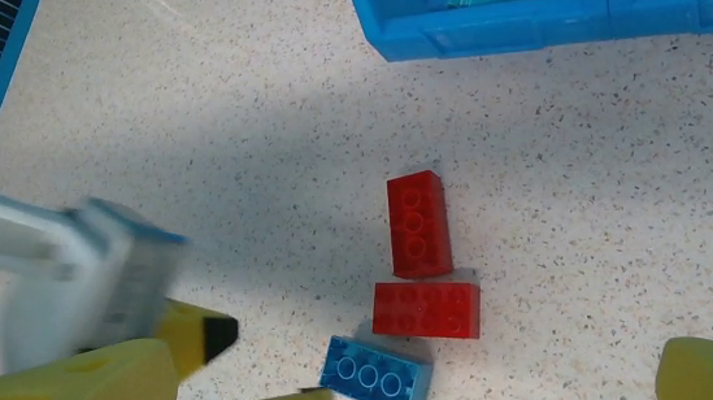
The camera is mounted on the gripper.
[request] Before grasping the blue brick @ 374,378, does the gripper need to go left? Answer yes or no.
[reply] yes
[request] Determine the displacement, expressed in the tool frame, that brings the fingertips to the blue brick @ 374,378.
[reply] 0.022 m to the left, 0.172 m down, 0.151 m forward
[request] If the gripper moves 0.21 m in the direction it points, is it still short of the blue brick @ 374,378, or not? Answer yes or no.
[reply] no
